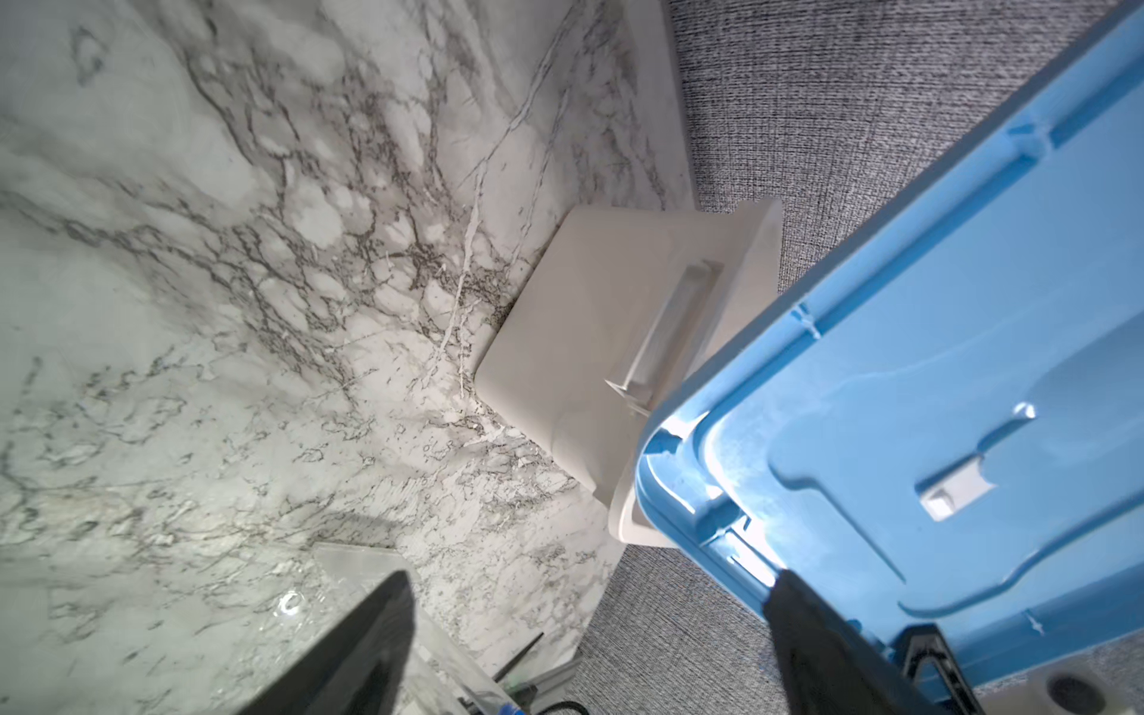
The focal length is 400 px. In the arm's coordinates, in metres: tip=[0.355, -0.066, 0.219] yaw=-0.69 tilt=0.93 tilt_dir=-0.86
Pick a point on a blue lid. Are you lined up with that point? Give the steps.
Blue lid: pixel (900, 445)
Where the gripper would land, going straight down: (241, 322)
Error right in the picture ≈ 0.128 m
Error up in the picture ≈ -0.018 m
Picture right, in the arm's axes = (cos(yaw), sin(yaw)) = (cos(-0.69), sin(-0.69)) = (0.771, -0.637)
Picture up, in the arm's axes = (-sin(yaw), cos(yaw)) = (0.637, 0.771)
Move = error right × picture right + error up × picture up = 0.128 × (0.771, -0.637) + (-0.018) × (0.637, 0.771) = (0.087, -0.095) m
Goal = tip + move = (0.355, -0.066) + (0.087, -0.095) = (0.442, -0.161) m
Distance to move = √(0.087² + (-0.095)²) = 0.129 m
Lined up (within 0.02 m)? 0.129 ≥ 0.02, so no
